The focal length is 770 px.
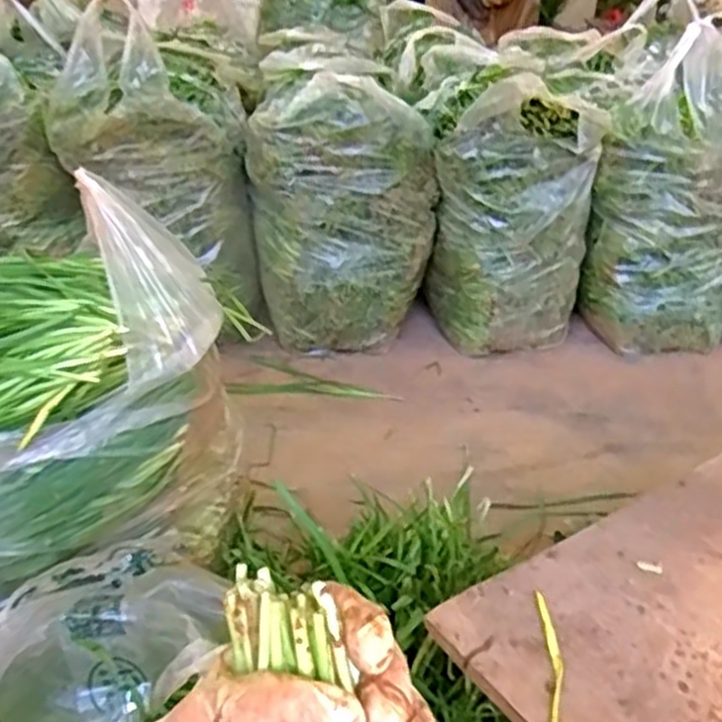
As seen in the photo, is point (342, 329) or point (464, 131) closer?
point (464, 131)

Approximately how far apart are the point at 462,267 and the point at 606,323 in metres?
0.33

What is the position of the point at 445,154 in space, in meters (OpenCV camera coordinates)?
(0.151, -0.370, 1.385)

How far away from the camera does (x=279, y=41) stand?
2192 millimetres

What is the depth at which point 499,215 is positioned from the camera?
1.41 meters

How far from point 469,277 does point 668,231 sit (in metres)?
0.38

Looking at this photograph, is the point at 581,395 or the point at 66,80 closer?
the point at 66,80

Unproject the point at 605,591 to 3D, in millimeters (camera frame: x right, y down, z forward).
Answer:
(175, 165, 544)

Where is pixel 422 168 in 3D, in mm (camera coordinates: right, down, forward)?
(113, -354, 1420)

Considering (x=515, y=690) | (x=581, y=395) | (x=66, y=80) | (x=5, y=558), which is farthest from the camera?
(x=581, y=395)

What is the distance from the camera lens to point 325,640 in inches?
10.44

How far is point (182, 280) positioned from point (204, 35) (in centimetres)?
157.4

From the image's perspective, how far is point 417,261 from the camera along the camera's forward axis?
1.48m

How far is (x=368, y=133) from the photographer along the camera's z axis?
1358 mm

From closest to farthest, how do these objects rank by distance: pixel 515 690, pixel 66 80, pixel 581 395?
pixel 515 690
pixel 66 80
pixel 581 395

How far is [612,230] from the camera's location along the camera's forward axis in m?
1.49

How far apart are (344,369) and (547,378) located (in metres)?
0.39

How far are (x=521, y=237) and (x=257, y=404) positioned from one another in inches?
22.66

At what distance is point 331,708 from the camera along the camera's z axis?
0.813ft

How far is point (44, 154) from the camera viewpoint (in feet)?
4.60

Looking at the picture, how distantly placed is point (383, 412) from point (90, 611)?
2.877 ft

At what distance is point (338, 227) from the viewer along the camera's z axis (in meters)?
1.43

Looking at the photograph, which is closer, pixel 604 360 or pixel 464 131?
pixel 464 131
